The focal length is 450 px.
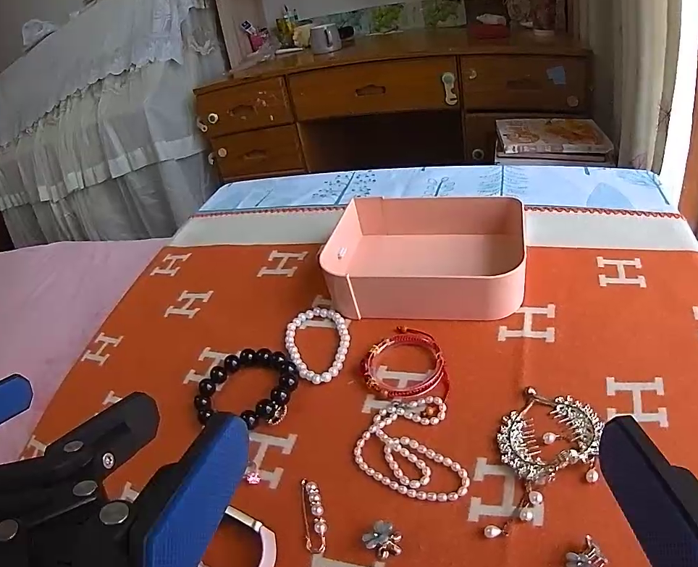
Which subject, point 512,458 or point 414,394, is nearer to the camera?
point 512,458

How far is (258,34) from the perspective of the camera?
1474 millimetres

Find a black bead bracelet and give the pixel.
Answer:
(245, 386)

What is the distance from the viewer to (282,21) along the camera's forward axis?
1496 millimetres

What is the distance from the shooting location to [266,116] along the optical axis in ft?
4.223

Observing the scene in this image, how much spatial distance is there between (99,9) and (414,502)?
6.310 feet

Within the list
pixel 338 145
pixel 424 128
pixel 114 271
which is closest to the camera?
pixel 114 271

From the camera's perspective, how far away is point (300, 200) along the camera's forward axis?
0.603 m

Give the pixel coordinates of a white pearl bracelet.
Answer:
(318, 344)

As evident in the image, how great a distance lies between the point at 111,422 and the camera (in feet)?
0.422

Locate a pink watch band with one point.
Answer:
(245,556)

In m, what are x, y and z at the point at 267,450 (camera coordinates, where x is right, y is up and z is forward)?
(-0.062, -0.119, 0.304)

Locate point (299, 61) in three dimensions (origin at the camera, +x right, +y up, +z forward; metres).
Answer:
(-0.173, 0.677, 1.238)

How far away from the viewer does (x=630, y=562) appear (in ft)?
0.573

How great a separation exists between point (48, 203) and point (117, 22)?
2.769 feet

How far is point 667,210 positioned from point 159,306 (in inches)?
23.57

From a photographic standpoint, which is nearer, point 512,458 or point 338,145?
point 512,458

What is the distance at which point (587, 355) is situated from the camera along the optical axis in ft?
0.972

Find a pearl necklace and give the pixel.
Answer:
[404, 455]

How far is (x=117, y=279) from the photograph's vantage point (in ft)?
2.692

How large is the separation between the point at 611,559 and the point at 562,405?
11.4 cm

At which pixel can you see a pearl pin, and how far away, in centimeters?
(315,516), 25.3 centimeters

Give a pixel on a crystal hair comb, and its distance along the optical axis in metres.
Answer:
[549, 437], 0.250 metres
